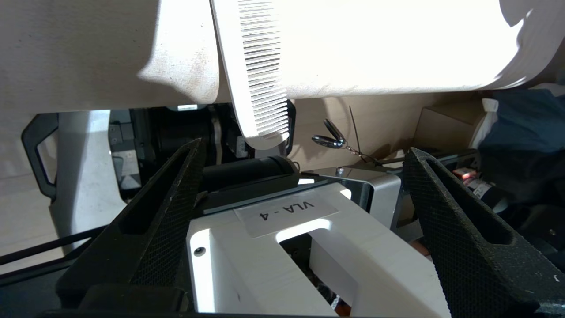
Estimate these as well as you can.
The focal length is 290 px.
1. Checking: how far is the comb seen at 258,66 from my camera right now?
Approx. 11.8 centimeters.
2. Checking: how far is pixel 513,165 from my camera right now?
Approx. 109.4 centimeters.
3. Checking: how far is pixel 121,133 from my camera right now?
Approx. 60.5 centimeters.
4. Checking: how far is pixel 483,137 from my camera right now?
Approx. 114.7 centimeters.
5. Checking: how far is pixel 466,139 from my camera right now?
Approx. 123.1 centimeters.
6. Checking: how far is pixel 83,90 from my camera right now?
Approx. 9.8 centimeters.
